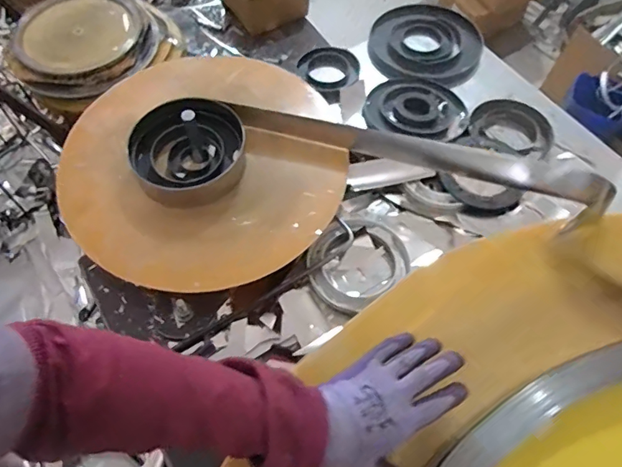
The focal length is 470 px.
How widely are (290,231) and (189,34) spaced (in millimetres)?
1281

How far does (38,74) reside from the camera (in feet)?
3.71

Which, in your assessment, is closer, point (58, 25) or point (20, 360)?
point (20, 360)

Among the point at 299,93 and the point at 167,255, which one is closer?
the point at 167,255

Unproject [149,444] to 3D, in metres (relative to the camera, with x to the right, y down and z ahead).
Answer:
(-0.125, 0.163, 0.358)

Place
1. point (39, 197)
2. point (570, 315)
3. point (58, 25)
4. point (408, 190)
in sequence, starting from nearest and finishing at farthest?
point (570, 315), point (408, 190), point (58, 25), point (39, 197)

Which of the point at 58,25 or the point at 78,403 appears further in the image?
the point at 58,25

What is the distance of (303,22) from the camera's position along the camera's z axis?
1645 mm

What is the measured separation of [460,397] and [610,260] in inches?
11.04

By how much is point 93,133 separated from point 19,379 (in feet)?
1.49

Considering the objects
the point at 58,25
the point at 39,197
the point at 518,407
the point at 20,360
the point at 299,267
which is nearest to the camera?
the point at 20,360

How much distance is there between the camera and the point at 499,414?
1.507ft

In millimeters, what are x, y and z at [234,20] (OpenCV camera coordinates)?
(-282, -781, 1684)

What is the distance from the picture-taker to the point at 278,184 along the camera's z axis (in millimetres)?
625

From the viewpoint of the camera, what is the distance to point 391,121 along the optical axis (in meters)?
0.74

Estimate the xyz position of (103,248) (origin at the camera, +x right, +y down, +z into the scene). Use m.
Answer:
(-0.262, 0.019, 0.575)

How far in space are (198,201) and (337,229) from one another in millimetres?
193

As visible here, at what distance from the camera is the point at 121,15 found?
1.25 meters

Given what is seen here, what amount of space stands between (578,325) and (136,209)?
0.53 m

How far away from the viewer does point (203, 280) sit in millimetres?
560

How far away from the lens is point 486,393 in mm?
514

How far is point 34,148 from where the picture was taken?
160.2 cm

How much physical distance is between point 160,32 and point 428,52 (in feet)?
2.60
